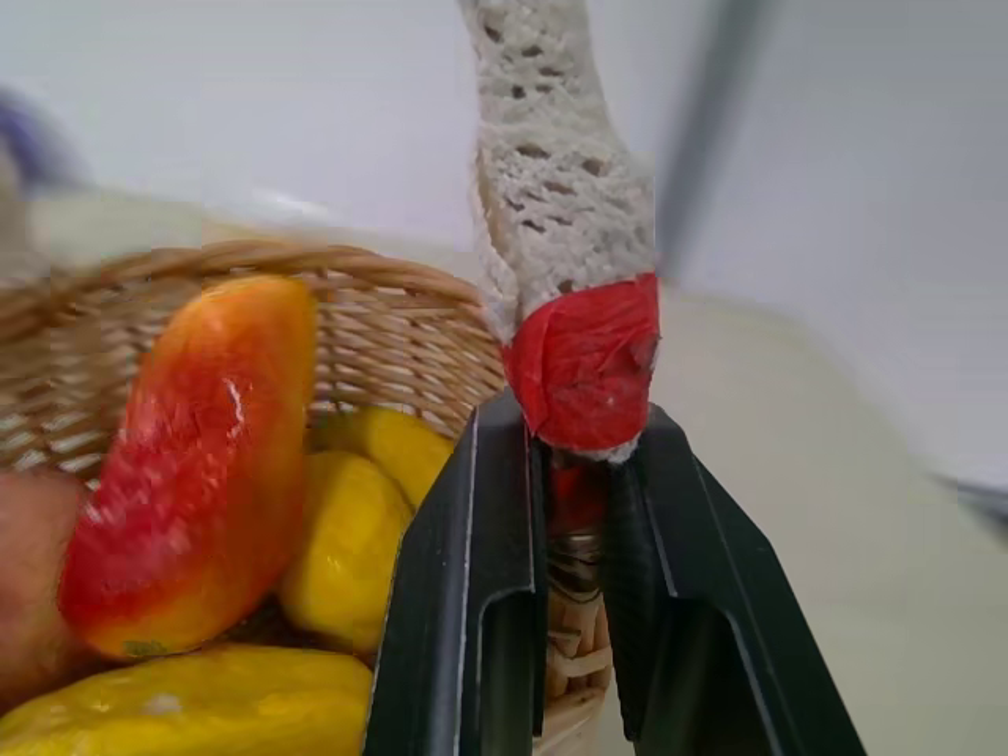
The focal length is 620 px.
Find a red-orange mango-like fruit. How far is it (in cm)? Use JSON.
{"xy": [188, 459], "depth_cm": 14.9}
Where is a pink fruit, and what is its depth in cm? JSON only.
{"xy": [24, 586], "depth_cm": 15.5}
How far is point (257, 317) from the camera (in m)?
0.175
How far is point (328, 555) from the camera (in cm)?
16.9
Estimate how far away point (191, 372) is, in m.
0.159
